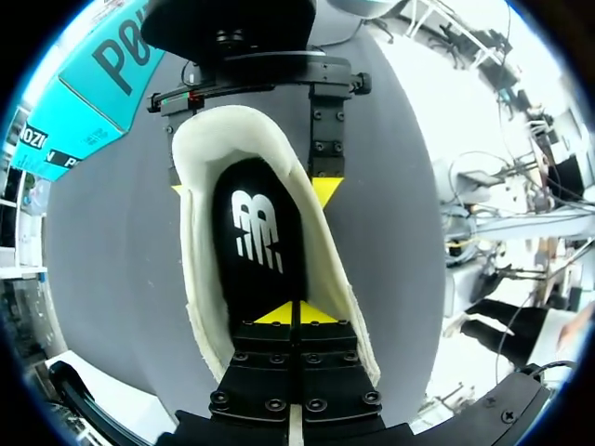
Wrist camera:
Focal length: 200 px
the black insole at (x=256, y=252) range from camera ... 13.2cm
